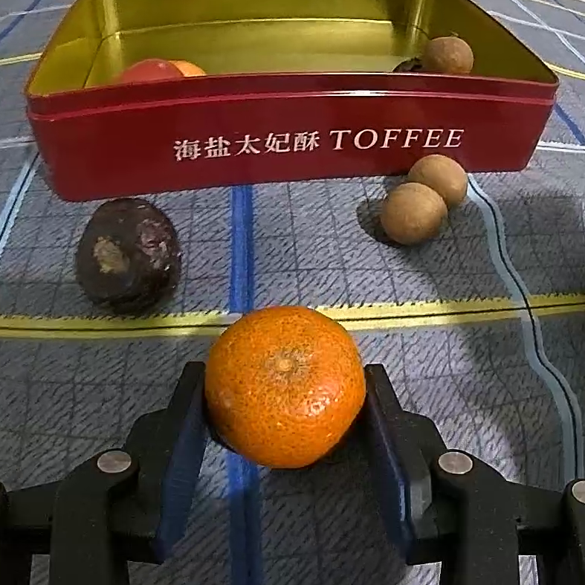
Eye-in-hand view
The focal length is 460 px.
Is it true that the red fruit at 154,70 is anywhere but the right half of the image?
yes
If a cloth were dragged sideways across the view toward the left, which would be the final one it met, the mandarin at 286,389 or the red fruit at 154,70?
the red fruit
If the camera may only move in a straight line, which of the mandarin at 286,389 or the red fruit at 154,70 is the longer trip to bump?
the red fruit
